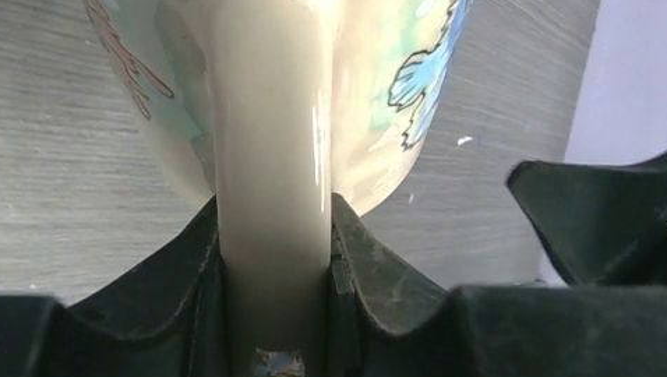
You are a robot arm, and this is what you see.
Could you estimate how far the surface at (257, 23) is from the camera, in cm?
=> About 7.7 centimetres from the camera.
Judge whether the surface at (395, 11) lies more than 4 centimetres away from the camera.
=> Yes
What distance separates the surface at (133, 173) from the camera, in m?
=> Close to 0.282 metres.
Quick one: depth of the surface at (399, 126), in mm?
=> It's about 128 millimetres away.
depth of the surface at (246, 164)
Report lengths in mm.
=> 88 millimetres or so.
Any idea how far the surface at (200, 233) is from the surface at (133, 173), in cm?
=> 18.5 centimetres
